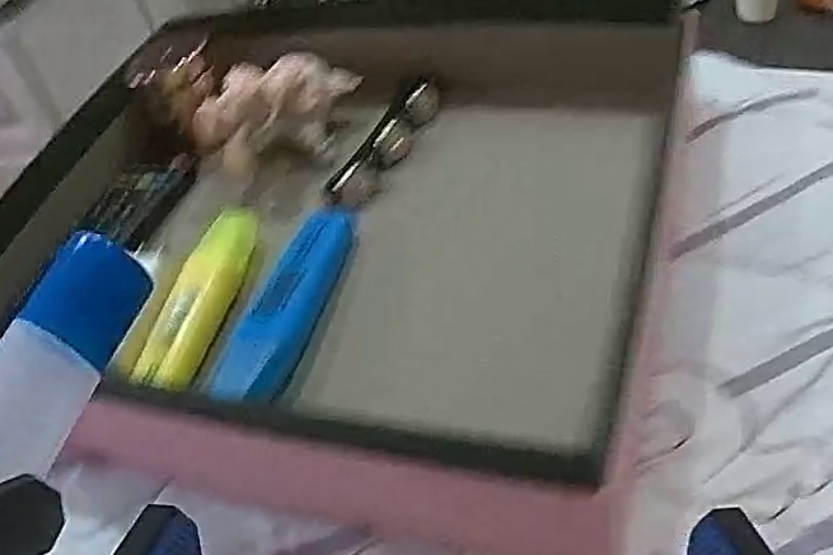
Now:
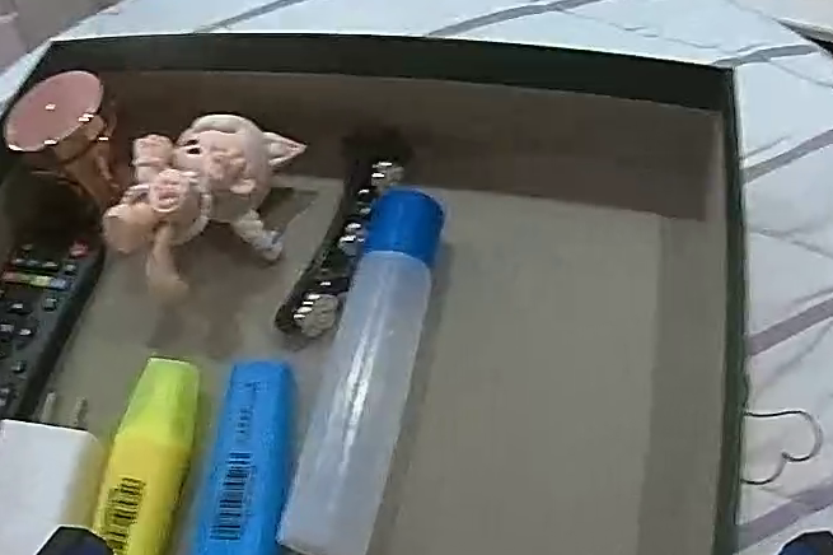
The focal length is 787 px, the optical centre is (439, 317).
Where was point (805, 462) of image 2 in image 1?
[817, 494]
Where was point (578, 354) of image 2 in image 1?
[568, 403]
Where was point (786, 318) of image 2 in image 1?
[791, 347]
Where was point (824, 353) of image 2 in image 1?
out of view
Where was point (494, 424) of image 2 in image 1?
hidden
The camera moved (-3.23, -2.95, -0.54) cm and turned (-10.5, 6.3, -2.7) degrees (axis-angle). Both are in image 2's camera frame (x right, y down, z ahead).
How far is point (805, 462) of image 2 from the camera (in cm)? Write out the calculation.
Match in image 1: (817, 494)
Lens distortion: too large to triangulate
Depth ≈ 22.9 cm
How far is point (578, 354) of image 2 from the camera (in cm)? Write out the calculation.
Match in image 1: (568, 403)
Lens distortion: small
Corrected for the turn = (568, 403) rotated by (10.5, -6.3, 2.7) degrees = (479, 262)
Shift in x = 479 − 578 = -99 px
Pixels from centre = 479 − 439 = 40 px
Depth = (focal length × move right − pixels from centre × move ahead) / shift = (787 × (-3.23) − 40 × (-0.54)) / (-99) = (-2542.01 − (-21.6)) / (-99) = -2520.41 / (-99) = 25.5 cm
